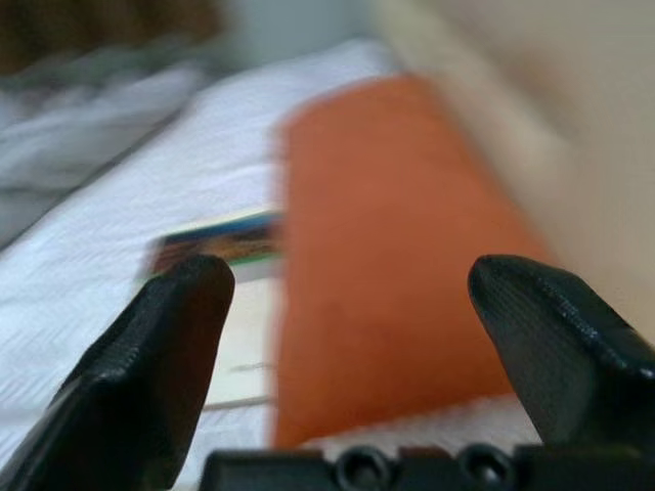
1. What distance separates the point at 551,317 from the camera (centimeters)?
I'd say 7.0 cm.
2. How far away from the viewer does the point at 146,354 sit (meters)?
0.063 m from the camera.
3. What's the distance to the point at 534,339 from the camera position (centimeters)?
Maybe 7.5 cm.
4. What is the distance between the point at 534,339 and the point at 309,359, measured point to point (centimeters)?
Estimated: 24.8 cm.
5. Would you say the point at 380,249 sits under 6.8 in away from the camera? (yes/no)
no
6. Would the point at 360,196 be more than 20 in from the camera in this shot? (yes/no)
no
